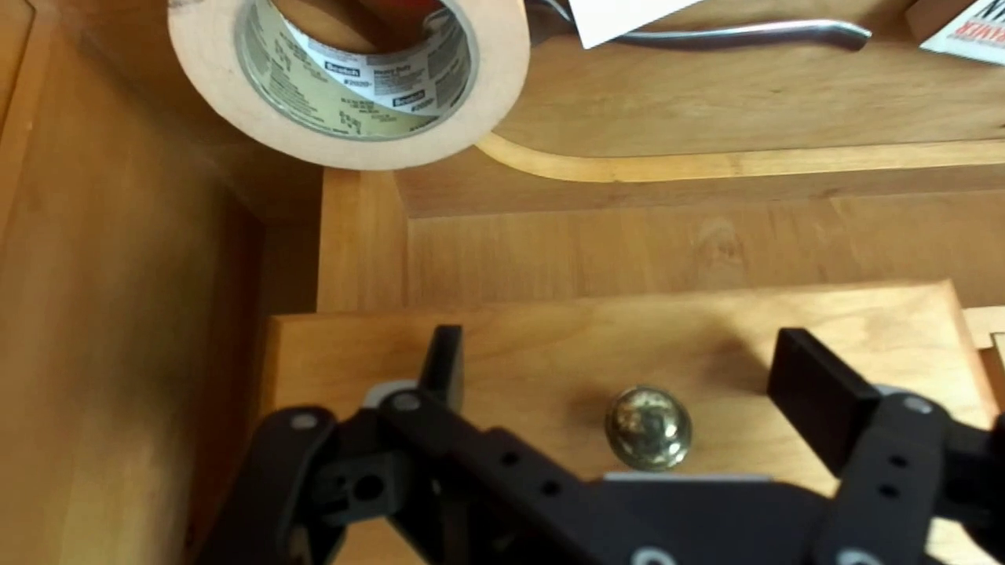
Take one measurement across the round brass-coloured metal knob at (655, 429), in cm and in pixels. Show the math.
Real span ≈ 2.3 cm
Edge pixels: (605, 423), (692, 435)
Span in the image = sqrt((692 - 605)^2 + (435 - 423)^2) = 88 px
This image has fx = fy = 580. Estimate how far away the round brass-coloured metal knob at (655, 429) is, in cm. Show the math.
Depth = focal length * real span / span in the image = 580 * 2.3 / 88 = 15.2 cm
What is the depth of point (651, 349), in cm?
17.1
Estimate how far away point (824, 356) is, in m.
0.137
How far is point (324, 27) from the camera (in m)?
0.241
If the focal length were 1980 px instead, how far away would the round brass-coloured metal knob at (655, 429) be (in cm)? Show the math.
Depth = focal length * real span / span in the image = 1980 * 2.3 / 88 = 51.8 cm
